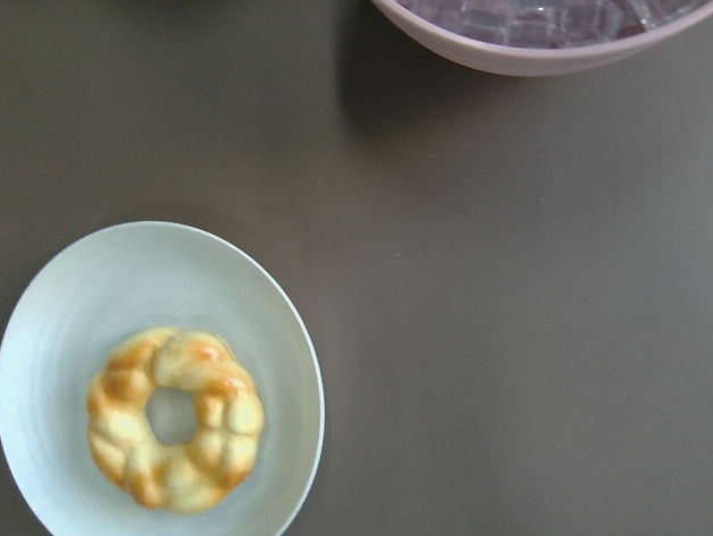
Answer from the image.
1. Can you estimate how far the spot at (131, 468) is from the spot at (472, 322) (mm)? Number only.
199
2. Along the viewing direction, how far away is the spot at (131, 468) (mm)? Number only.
279
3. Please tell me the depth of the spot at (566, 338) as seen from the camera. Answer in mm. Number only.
281
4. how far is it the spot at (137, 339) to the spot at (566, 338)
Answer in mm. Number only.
236
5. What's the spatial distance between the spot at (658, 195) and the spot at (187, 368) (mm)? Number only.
264
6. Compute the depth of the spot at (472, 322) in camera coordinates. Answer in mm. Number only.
289
